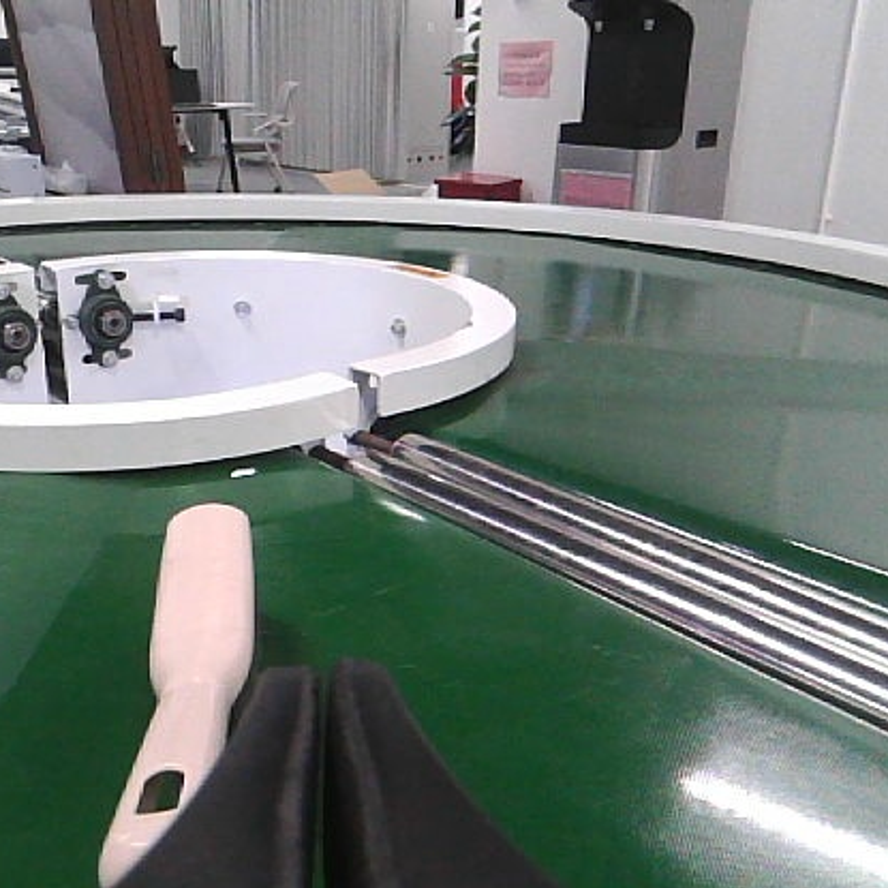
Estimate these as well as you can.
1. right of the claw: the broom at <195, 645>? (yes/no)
No.
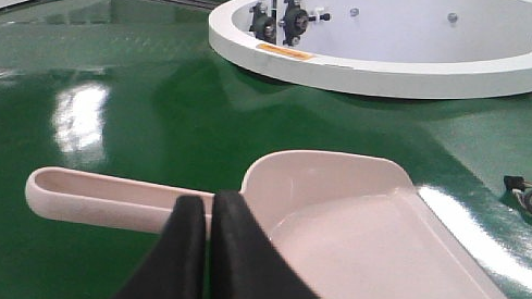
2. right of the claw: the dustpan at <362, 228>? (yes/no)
Yes.
